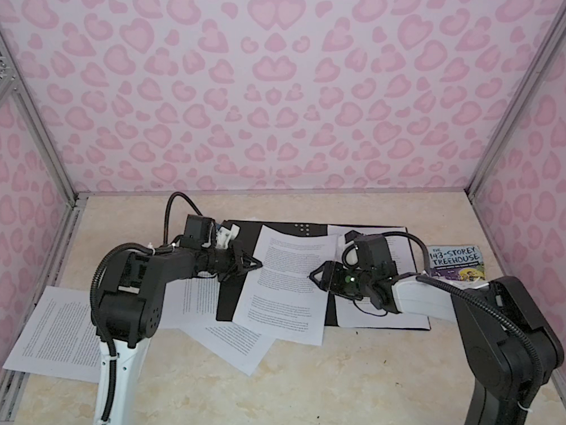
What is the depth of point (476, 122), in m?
1.09
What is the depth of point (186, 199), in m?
1.04
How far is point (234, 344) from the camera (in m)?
0.94
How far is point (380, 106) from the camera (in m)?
1.07
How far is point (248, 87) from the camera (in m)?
1.02
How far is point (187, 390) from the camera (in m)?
0.87
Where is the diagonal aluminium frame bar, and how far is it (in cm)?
(2, 82), 90.9 cm
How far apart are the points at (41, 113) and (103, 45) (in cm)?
25.9
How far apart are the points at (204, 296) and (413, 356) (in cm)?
49.2
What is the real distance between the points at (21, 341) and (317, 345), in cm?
66.1
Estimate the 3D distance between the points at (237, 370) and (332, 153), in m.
0.63
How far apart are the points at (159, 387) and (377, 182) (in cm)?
82.6
